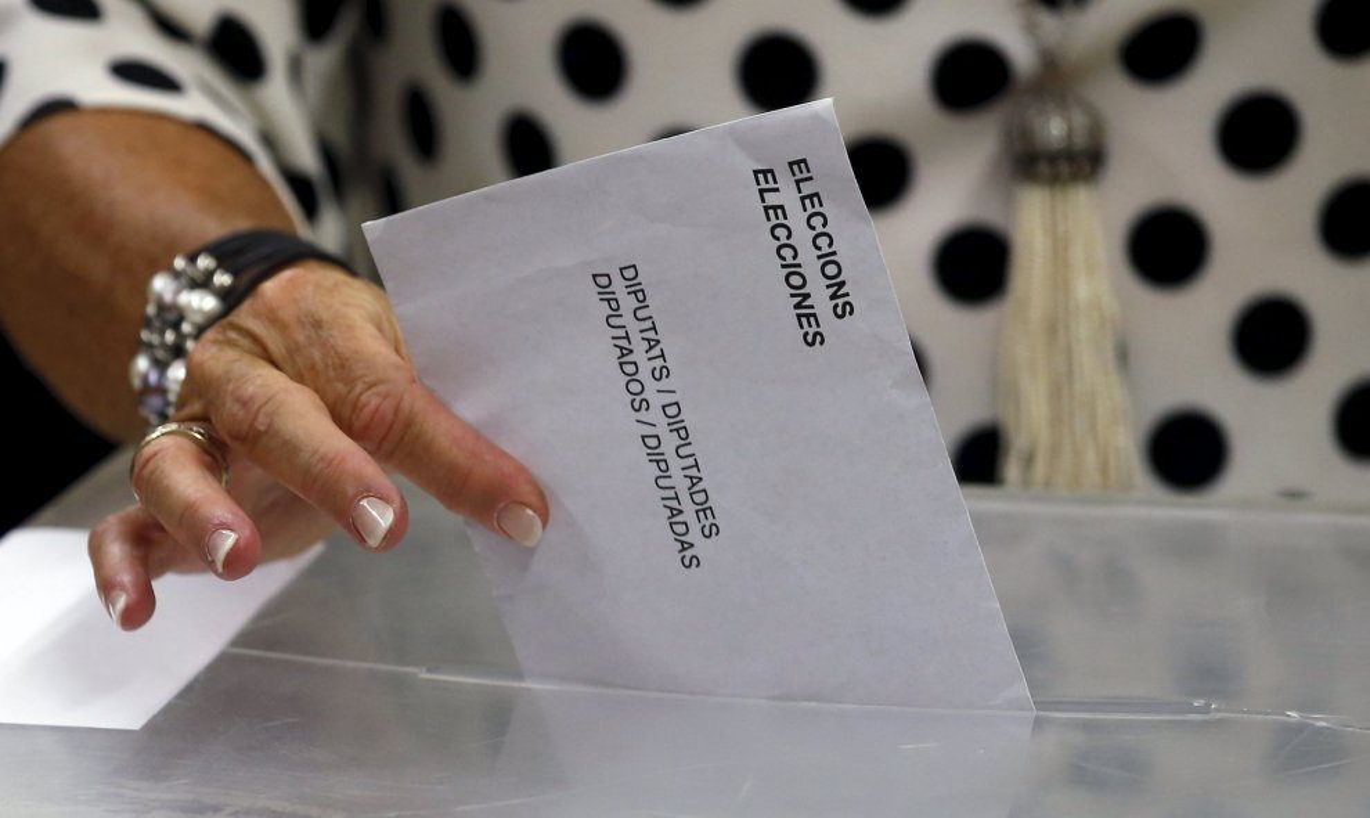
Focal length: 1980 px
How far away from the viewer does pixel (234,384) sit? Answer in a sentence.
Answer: In camera coordinates, pixel (234,384) has a depth of 19.1 inches.
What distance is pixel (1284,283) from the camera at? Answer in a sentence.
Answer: The distance between the camera and pixel (1284,283) comes out to 24.0 inches.
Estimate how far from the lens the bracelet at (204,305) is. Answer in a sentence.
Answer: The camera is separated from the bracelet at (204,305) by 20.4 inches.
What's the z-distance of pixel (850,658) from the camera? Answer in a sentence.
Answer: Measured from the camera, pixel (850,658) is 17.2 inches away.
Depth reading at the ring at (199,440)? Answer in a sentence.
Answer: Relative to the camera, the ring at (199,440) sits at a depth of 19.3 inches.
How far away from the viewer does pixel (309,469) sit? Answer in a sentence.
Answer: From where the picture was taken, pixel (309,469) is about 18.1 inches away.
